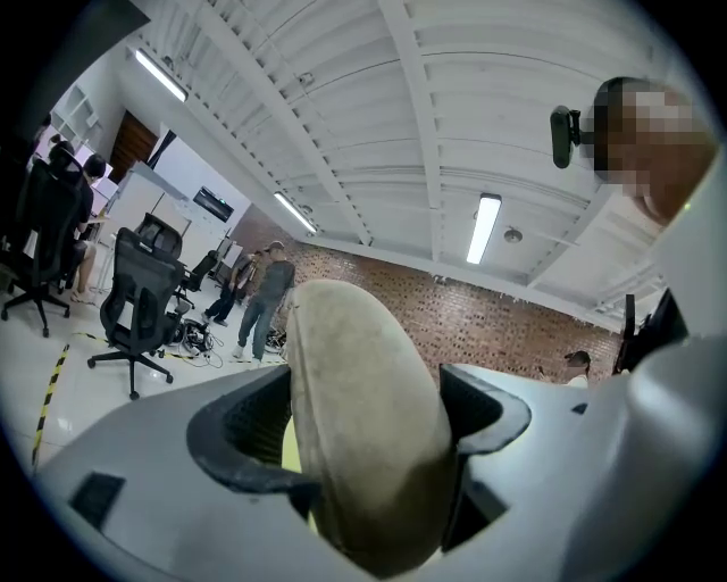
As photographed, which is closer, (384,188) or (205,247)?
(384,188)

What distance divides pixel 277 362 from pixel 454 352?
275.5 cm

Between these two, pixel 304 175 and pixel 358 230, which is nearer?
pixel 304 175

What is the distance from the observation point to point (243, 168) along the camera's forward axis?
2.573 meters

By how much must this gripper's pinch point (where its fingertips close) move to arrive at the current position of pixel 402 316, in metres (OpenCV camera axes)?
(0.655, 0.493, 2.729)

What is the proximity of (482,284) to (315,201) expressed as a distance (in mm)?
3487

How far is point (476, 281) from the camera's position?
2555 mm

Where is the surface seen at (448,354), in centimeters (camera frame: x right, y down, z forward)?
(128.9, 106.5, 235.6)

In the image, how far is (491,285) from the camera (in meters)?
2.430

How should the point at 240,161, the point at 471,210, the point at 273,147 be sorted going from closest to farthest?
the point at 471,210 → the point at 273,147 → the point at 240,161

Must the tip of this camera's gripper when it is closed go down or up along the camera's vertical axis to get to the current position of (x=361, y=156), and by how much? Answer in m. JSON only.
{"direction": "up", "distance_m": 1.616}

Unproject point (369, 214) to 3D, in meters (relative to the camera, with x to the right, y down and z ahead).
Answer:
(0.109, -1.260, 2.938)

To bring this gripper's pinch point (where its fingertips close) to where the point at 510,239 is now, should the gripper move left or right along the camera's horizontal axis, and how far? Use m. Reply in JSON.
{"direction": "right", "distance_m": 1.523}

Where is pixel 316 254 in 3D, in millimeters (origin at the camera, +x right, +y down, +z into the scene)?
(-1179, -761, 4152)

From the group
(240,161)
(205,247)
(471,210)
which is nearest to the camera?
(471,210)

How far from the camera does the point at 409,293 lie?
9.653ft

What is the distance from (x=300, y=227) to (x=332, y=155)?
9.018 ft

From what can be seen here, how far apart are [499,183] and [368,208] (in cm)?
197.2

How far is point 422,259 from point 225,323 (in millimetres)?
3865

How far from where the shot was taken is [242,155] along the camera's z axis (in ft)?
7.439

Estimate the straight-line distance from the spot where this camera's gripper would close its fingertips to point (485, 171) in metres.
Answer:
2.040

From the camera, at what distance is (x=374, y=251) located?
3533 mm

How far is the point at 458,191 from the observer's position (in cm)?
168.7

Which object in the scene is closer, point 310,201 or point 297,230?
point 310,201

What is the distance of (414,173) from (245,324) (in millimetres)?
2854

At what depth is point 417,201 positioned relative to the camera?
2.157 meters

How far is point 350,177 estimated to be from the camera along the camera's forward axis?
7.363 ft
